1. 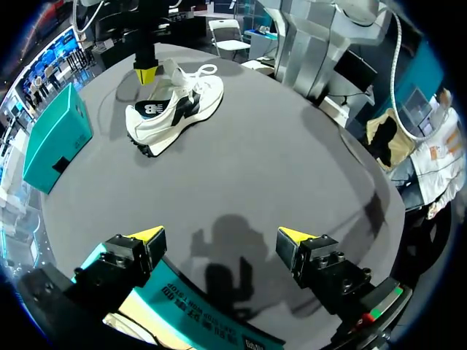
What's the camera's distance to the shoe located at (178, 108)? approx. 29.1 centimeters
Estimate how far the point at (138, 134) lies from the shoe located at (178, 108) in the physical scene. approx. 9.8 centimeters
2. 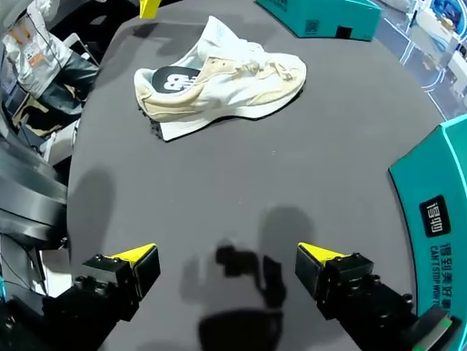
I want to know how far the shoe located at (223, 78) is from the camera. approx. 24.0 centimeters
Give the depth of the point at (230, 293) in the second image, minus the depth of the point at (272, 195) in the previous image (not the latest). -8.4 centimeters
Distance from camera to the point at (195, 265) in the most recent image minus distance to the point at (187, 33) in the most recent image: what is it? approx. -22.1 centimeters
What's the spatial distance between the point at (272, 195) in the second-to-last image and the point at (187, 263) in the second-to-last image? approx. 21.2 centimeters
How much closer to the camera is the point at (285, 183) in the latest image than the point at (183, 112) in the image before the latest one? 4.1 centimeters
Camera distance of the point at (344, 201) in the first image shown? approx. 30.0 centimeters
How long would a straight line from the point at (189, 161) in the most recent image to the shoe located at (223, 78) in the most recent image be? approx. 13.5 centimeters
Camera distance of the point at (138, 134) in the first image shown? approx. 26.1 centimeters
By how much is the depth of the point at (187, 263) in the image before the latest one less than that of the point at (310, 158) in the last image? 3.6 centimeters
